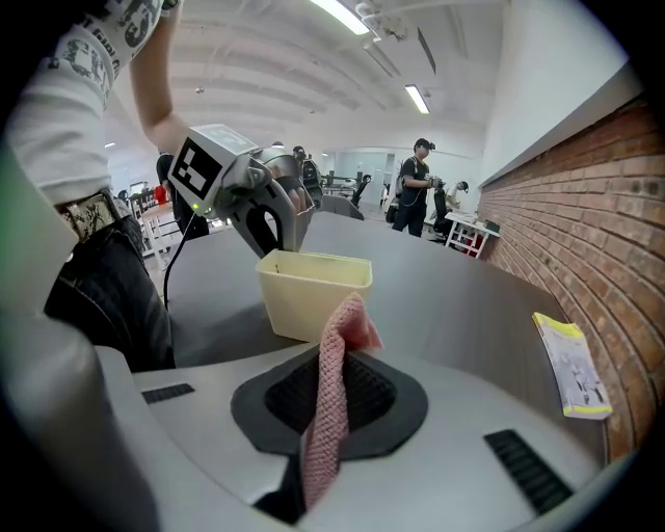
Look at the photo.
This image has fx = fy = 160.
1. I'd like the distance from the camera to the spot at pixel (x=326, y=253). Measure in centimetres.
The camera is 43.6 centimetres from the spot at pixel (x=326, y=253).
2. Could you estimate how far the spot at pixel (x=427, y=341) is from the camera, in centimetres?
Looks like 19.6 centimetres.
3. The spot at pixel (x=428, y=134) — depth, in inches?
Looks like 141.4 inches.
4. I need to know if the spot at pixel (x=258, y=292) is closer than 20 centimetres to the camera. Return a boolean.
false
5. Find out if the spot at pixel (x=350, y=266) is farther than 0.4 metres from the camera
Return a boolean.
false
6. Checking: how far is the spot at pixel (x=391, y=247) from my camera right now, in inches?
Maybe 19.8 inches.
